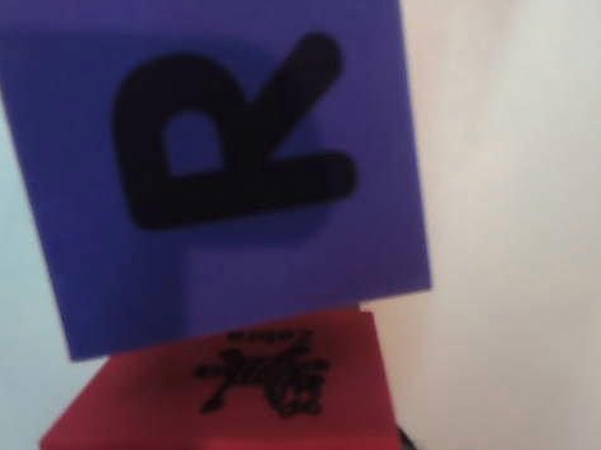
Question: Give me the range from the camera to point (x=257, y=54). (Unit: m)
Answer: 0.071 m

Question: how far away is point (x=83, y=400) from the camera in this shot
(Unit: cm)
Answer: 8.9 cm

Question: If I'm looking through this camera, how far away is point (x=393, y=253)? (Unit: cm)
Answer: 7.8 cm

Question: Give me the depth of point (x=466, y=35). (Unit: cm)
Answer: 12.5 cm

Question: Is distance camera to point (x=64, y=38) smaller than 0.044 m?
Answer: no

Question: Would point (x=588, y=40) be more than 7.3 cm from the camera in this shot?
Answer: yes

